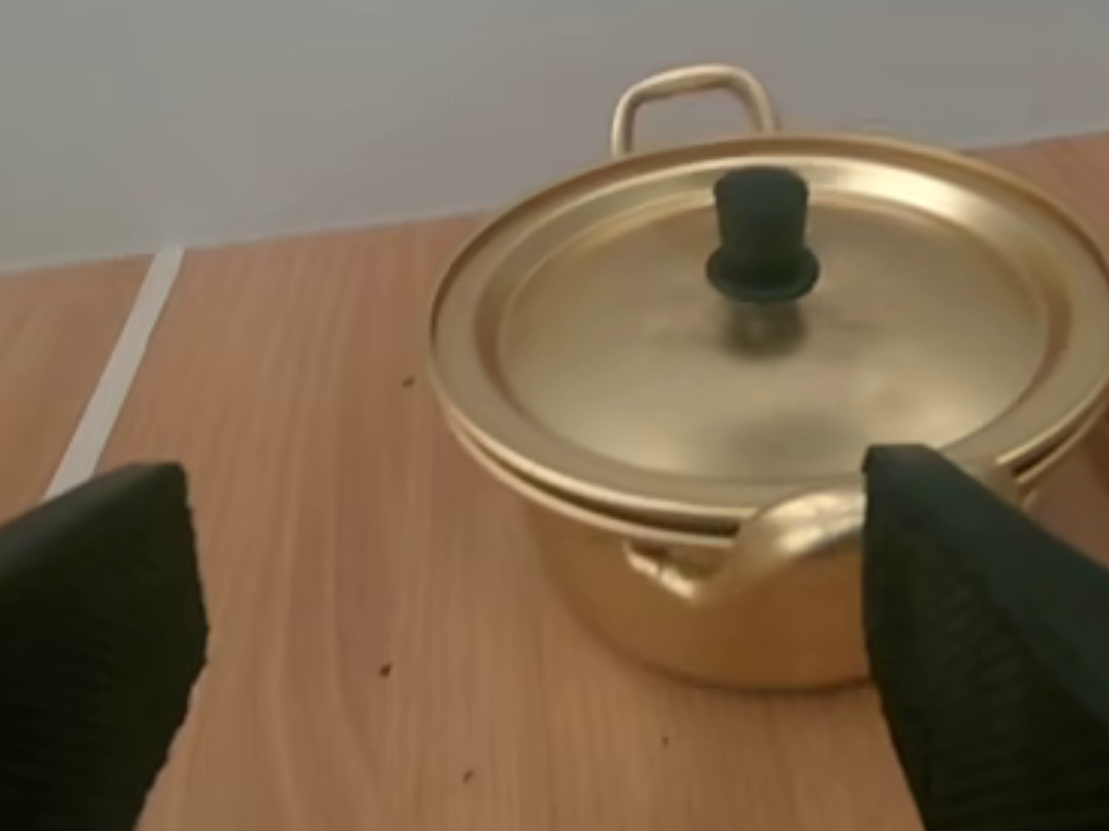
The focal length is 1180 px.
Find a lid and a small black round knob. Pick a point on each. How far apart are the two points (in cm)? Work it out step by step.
Lid: pixel (687, 330), depth ~ 28.0 cm
Small black round knob: pixel (759, 267), depth ~ 28.4 cm
Gap in the image plane ~ 2.3 cm
Depth gap = 28.4 - 28.0 = 0.4 cm
Straight-line distance = sqrt(gap in the image plane**2 + depth gap**2) = sqrt(2.3**2 + 0.4**2) = 2.3 cm
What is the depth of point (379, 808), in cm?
26.1
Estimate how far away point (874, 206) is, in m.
0.337
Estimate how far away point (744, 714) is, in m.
0.275
